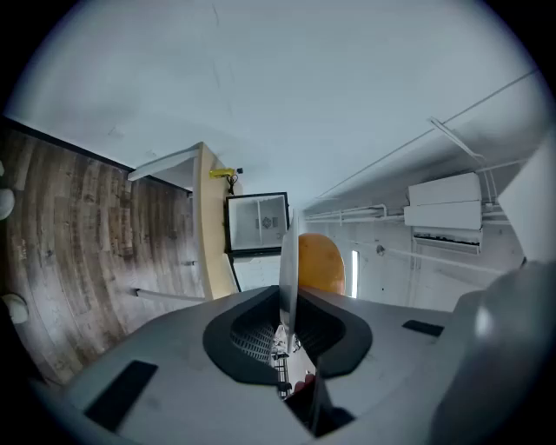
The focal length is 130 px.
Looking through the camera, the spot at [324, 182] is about 163.9 cm away.
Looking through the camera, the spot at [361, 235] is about 322.5 cm away.
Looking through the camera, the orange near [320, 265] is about 11.7 cm away.
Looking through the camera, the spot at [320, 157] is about 95.4 cm away.
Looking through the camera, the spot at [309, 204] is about 386.1 cm away.
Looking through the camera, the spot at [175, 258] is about 115.5 cm away.
